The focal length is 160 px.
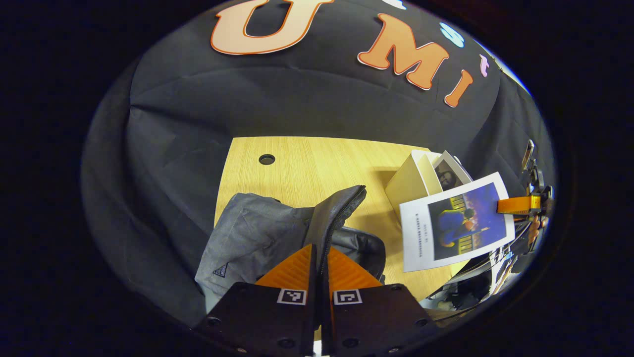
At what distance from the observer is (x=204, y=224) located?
684mm

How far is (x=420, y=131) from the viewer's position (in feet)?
2.391

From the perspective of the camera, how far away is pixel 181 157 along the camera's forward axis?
1.613 feet

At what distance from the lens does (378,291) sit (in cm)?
6.1

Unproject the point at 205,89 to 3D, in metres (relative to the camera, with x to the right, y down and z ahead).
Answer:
(-0.364, -0.345, 0.340)

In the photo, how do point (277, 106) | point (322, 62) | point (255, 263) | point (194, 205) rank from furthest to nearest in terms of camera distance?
1. point (194, 205)
2. point (277, 106)
3. point (322, 62)
4. point (255, 263)

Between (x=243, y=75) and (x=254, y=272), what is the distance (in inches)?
23.88

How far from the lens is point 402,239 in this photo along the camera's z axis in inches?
17.10

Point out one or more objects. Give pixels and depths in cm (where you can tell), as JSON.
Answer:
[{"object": "white bookshelf", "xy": [408, 183], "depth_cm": 43.8}, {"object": "wooden table", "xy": [297, 163], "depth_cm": 55.8}, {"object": "grey schoolbag", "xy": [247, 238], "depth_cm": 31.6}, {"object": "blue-covered book", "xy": [455, 220]}]

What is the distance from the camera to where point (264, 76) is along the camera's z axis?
0.371 m

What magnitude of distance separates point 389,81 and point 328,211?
0.606 meters

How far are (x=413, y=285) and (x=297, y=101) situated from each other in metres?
0.802

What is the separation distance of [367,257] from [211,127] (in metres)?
0.711

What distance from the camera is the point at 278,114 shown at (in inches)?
20.85

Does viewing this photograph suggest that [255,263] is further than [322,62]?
No

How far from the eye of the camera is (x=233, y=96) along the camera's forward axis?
0.406 meters

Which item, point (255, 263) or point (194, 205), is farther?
point (194, 205)

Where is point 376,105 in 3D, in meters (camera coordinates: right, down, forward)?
(0.250, -0.359, 0.554)
